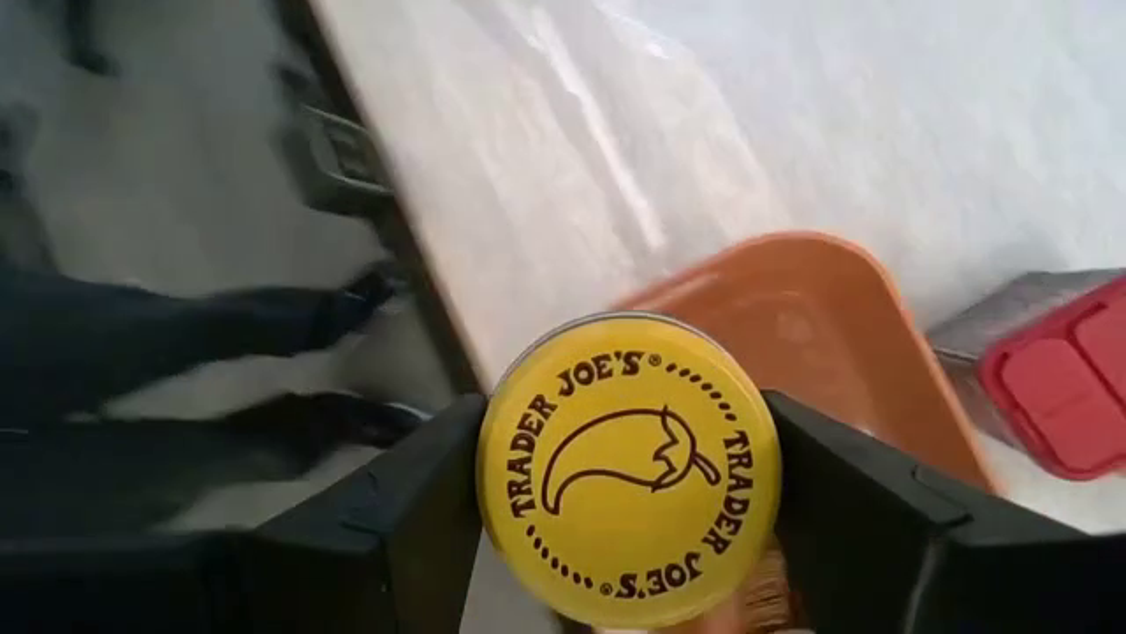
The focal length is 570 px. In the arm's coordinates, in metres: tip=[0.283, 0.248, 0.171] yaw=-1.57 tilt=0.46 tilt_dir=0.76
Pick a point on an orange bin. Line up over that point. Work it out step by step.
Orange bin: at (827, 335)
Going straight down, the gripper lands at: (626, 416)
Offset right in the image ≈ 0.052 m
Offset up in the image ≈ 0.007 m
Image right, in the arm's axes = (cos(yaw), sin(yaw)) = (cos(-1.57), sin(-1.57)) = (0.001, -1.000)
Image up, in the arm's axes = (-sin(yaw), cos(yaw)) = (1.000, 0.001)
Move = offset right · image right + offset up · image up = 0.052 · (0.001, -1.000) + 0.007 · (1.000, 0.001) = (0.007, -0.052) m
New position = tip + move = (0.283, 0.248) + (0.007, -0.052) = (0.290, 0.196) m
Length of the move = √(0.007² + (-0.052)²) = 0.052 m
Lined up before moving (within 0.02 m)? 0.052 ≥ 0.02, so no
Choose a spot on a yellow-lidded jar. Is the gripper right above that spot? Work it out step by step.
Yellow-lidded jar: at (628, 462)
Going straight down, the gripper lands at: (626, 416)
Offset right in the image ≈ 0.005 m
Offset up in the image ≈ -0.002 m
Image right, in the arm's axes = (cos(yaw), sin(yaw)) = (cos(-1.57), sin(-1.57)) = (0.001, -1.000)
Image up, in the arm's axes = (-sin(yaw), cos(yaw)) = (1.000, 0.001)
Move = offset right · image right + offset up · image up = 0.005 · (0.001, -1.000) + (-0.002) · (1.000, 0.001) = (-0.002, -0.005) m
New position = tip + move = (0.283, 0.248) + (-0.002, -0.005) = (0.281, 0.243) m
Length of the move = √((-0.002)² + (-0.005)²) = 0.005 m
Lined up (within 0.02 m)? 0.005 < 0.02, so yes
